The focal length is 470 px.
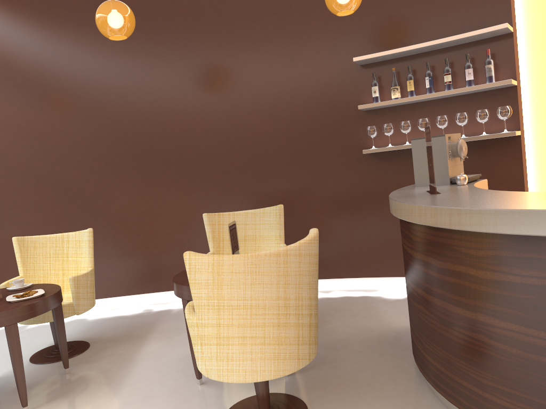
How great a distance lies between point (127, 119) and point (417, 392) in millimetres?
4000

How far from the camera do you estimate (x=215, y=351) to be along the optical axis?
2.29 m

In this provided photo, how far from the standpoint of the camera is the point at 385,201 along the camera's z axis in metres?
4.73

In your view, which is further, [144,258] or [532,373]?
[144,258]

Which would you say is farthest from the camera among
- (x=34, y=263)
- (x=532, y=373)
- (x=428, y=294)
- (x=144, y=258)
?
(x=144, y=258)

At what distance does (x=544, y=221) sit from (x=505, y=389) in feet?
2.57

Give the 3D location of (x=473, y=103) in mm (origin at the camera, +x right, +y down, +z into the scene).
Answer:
(1798, -905, 4234)

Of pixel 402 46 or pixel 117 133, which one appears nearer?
pixel 402 46

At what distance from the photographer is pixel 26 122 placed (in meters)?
5.18

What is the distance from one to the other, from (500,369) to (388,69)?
3230mm

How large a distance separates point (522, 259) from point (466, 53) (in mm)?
2919

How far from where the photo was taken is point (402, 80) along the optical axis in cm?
451

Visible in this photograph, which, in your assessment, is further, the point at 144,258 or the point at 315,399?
the point at 144,258

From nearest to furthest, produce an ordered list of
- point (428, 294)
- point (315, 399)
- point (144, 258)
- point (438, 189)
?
point (428, 294) < point (315, 399) < point (438, 189) < point (144, 258)

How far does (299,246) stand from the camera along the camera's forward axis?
228 centimetres

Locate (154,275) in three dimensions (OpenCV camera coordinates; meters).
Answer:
(-1.33, 0.80, 5.32)

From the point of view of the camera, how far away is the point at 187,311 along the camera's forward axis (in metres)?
2.47

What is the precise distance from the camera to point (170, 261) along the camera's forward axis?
5.30 metres

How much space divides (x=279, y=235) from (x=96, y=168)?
2.36 meters

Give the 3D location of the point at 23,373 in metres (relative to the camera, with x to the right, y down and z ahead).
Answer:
(-1.58, 1.07, 2.99)

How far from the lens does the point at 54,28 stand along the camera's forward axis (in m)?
5.10

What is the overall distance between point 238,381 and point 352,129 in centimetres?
311

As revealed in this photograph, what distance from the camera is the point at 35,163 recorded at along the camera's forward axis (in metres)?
5.22
